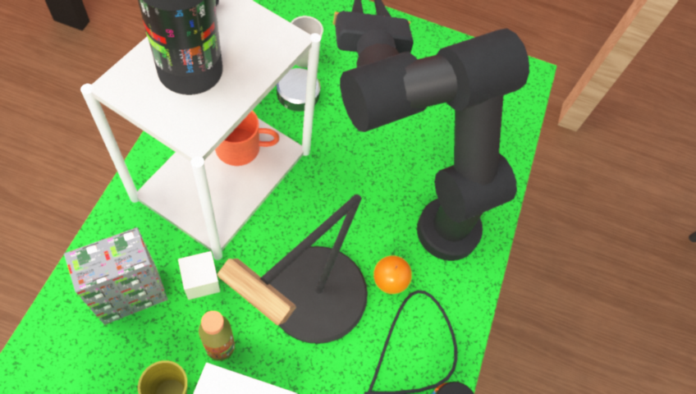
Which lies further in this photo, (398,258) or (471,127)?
(398,258)

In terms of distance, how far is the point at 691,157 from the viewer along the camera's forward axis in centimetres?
221.7

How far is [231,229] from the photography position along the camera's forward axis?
106.9 centimetres

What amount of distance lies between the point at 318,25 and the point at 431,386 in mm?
704

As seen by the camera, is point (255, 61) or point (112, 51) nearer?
point (255, 61)

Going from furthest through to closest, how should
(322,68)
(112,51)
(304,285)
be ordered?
(112,51) → (322,68) → (304,285)

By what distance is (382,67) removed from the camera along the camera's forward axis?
82.3cm

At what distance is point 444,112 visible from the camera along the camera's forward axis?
1249mm

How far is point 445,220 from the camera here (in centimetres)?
103.4

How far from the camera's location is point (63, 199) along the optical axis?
1.891 meters

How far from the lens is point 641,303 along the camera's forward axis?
1932 millimetres

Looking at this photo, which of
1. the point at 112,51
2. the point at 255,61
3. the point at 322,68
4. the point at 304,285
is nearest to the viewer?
the point at 255,61

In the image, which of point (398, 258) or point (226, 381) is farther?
point (398, 258)

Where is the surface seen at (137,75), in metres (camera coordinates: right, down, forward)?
(-0.283, -0.164, 0.830)

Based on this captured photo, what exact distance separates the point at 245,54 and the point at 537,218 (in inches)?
56.01

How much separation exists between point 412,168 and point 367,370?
0.392m

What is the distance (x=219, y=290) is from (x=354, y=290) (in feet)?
0.734

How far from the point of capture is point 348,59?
128.6 cm

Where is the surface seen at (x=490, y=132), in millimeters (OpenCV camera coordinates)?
(200, -90, 867)

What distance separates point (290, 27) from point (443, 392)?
0.564m

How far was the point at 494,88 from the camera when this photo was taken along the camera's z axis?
31.86 inches

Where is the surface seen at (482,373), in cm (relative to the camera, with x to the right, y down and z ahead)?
(38.6, 50.9, 177.8)

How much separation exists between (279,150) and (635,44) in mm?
1231
